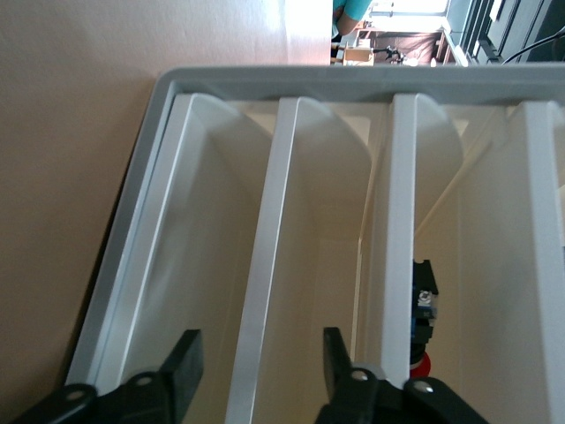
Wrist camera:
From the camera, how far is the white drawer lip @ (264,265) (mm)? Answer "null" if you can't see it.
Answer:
Approximately 172 mm.
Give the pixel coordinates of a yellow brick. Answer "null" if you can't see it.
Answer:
null
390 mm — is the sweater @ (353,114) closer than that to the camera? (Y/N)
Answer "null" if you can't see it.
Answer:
null
